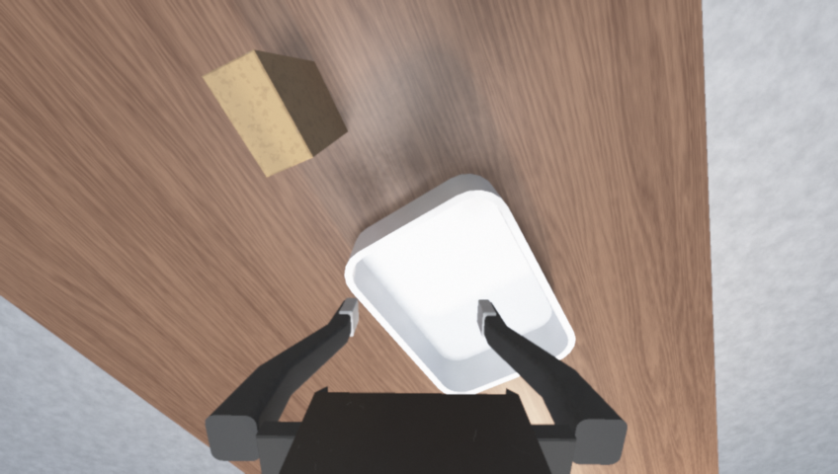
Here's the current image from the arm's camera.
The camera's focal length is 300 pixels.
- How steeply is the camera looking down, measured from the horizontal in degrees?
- 63 degrees
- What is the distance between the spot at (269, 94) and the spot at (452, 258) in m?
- 0.198 m
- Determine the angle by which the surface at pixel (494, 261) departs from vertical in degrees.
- 90 degrees
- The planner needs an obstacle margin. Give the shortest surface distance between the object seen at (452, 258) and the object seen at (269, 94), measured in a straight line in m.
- 0.075 m
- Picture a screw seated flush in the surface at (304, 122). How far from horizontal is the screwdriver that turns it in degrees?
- 0 degrees
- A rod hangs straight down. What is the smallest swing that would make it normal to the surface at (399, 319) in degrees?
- 90 degrees
